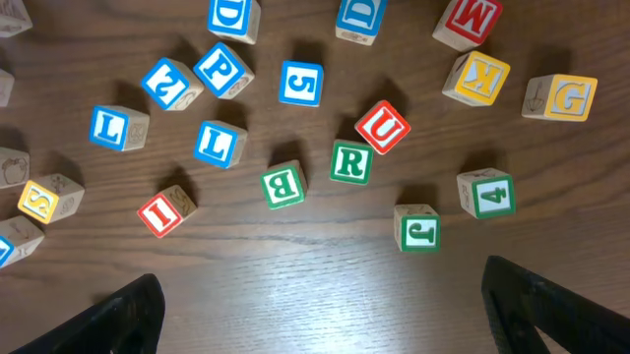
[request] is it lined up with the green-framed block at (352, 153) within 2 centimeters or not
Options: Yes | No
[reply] No
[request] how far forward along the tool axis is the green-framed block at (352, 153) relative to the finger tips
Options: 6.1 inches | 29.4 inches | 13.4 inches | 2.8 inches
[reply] 6.1 inches
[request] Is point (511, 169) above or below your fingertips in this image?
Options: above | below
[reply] above
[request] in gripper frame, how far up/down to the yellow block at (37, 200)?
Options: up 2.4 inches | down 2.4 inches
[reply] down 2.4 inches
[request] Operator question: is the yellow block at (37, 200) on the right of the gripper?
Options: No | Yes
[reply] No
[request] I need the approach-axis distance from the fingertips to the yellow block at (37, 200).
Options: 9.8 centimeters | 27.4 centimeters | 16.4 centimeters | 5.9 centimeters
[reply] 16.4 centimeters
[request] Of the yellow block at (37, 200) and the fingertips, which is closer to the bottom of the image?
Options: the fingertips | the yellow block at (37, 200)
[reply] the fingertips
